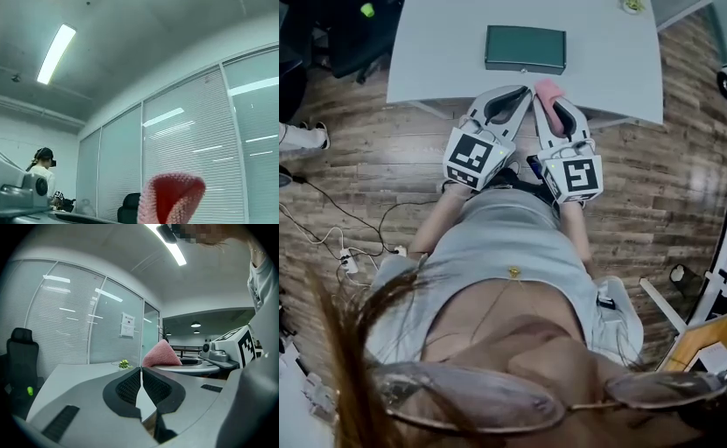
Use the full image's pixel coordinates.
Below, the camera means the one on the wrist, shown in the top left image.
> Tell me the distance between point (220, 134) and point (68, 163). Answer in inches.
118.2 inches
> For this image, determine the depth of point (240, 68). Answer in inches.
46.1 inches
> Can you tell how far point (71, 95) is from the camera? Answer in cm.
323.0 centimeters
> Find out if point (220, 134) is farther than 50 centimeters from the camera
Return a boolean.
true
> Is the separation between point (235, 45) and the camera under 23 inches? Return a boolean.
false
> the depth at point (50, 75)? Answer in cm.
212.6 centimeters
